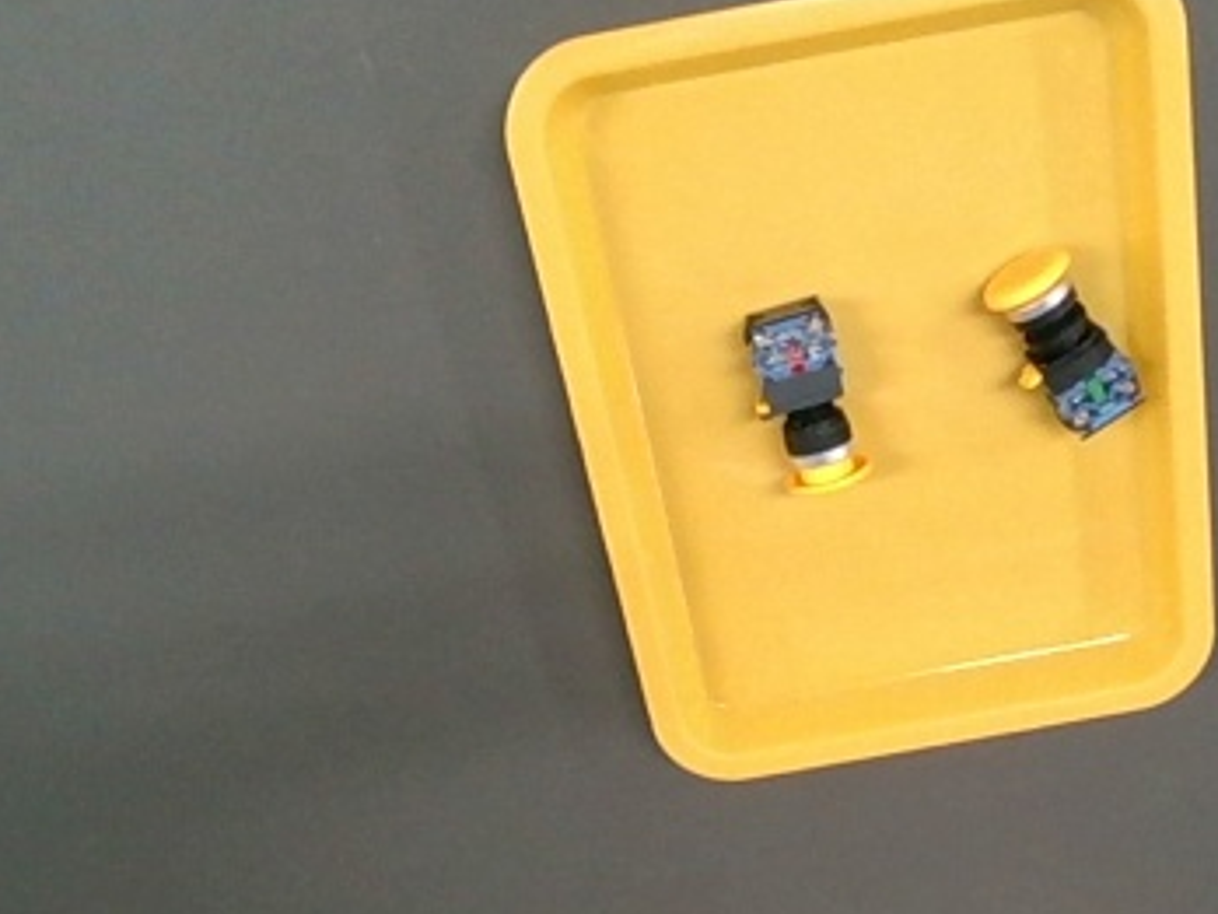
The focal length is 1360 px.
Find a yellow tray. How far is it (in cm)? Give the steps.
Location: (862, 148)
Edge pixels: (576, 424), (1199, 311)
Size in pixels = √((1199 - 576)² + (424 - 311)²) = 633 px
True size ≈ 26.7 cm
Depth = focal length · true size / size in pixels = 1360 · 26.7 / 633 = 57.4 cm
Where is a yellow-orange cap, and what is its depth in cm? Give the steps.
Location: (1034, 271)
Edge pixels: (984, 304), (1065, 255)
Size in pixels = √((1065 - 984)² + (304 - 255)²) = 95 px
True size ≈ 3.8 cm
Depth = focal length · true size / size in pixels = 1360 · 3.8 / 95 = 54.4 cm
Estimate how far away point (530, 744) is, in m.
0.668
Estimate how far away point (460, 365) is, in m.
0.587
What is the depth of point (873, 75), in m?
0.544
